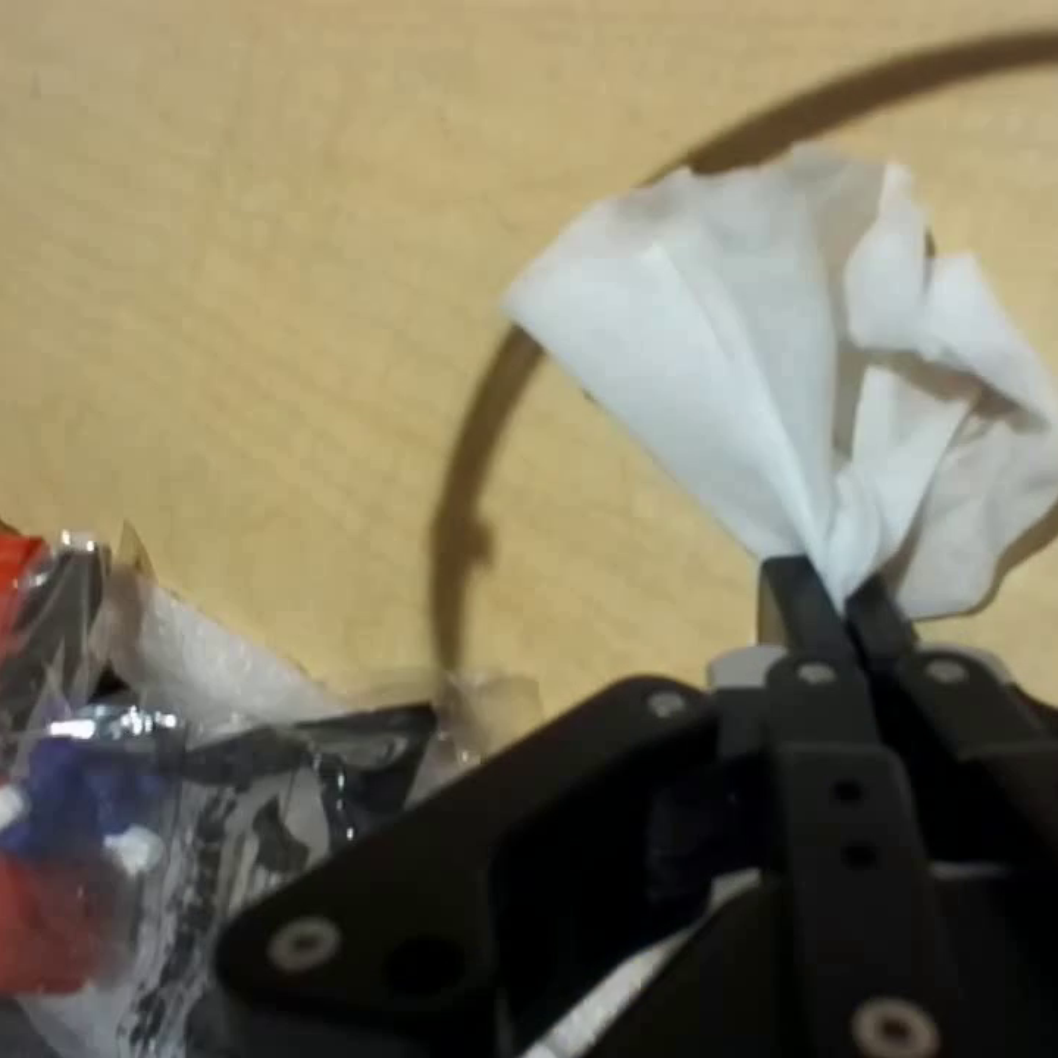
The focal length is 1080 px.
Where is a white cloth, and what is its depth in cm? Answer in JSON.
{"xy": [776, 338], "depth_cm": 15.4}
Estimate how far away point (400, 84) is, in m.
0.248
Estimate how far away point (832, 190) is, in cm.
16.4
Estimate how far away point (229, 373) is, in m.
0.274
